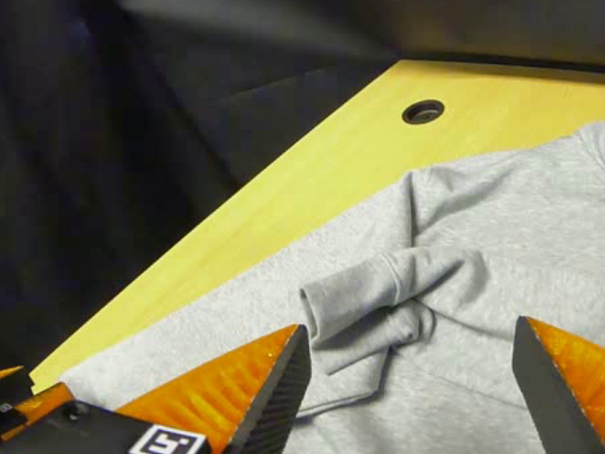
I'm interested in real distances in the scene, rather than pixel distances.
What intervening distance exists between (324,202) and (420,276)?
20.1cm

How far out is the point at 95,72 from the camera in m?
0.711

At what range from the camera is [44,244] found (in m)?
0.795

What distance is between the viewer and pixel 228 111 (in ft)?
2.532

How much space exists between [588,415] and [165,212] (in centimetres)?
86.4

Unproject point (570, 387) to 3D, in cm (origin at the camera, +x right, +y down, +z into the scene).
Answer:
(6.5, 5.2, 9.0)

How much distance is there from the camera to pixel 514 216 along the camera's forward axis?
326mm

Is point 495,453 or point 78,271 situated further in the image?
point 78,271

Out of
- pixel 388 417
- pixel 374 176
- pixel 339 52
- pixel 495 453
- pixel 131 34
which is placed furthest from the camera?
pixel 131 34

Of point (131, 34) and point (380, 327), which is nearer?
point (380, 327)

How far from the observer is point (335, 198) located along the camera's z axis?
1.479 ft

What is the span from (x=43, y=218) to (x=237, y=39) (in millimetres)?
577

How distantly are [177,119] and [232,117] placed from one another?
0.127m

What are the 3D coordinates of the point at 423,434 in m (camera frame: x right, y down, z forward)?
(0.064, 0.149, 0.231)

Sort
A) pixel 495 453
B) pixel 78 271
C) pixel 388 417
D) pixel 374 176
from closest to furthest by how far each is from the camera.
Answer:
pixel 495 453
pixel 388 417
pixel 374 176
pixel 78 271

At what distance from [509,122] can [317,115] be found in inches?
14.47

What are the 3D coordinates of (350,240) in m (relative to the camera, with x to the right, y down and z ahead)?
(0.042, 0.014, 0.382)

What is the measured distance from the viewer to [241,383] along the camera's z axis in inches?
4.49

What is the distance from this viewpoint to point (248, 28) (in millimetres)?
620

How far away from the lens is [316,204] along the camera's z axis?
1.500ft

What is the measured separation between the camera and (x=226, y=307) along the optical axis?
0.352m

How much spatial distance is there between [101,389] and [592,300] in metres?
0.379

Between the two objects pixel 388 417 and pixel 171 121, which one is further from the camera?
pixel 171 121
